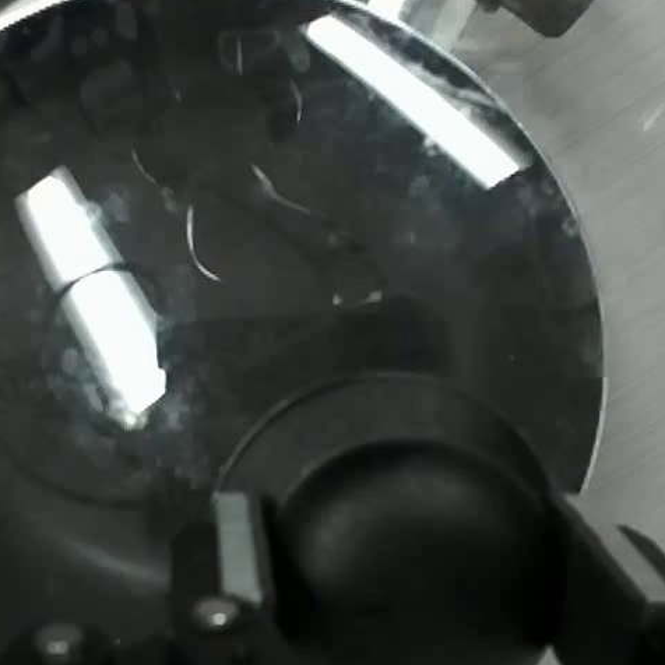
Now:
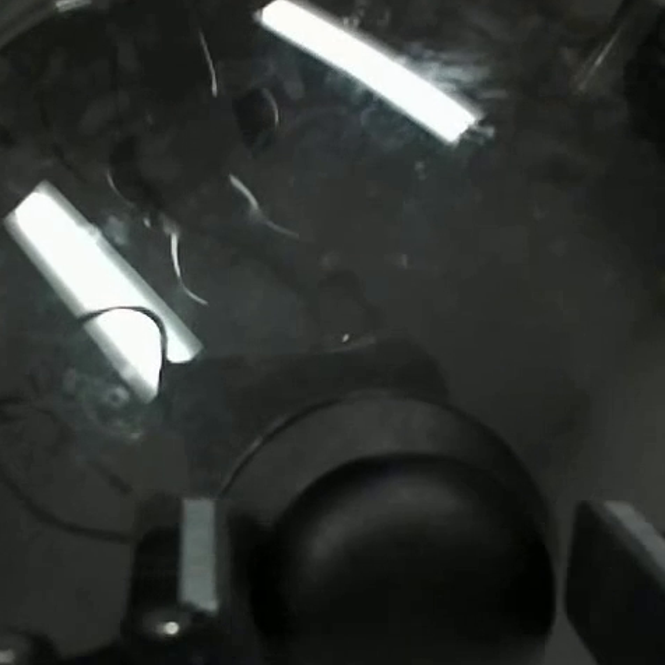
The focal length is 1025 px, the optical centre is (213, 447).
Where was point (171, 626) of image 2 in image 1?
on the gripper
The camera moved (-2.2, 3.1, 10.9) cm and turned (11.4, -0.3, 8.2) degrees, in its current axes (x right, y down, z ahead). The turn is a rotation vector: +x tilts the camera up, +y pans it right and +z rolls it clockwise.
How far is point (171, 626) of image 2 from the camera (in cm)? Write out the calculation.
In image 1: it moves with the camera, so can't triangulate
Depth by eye ≈ 12.3 cm
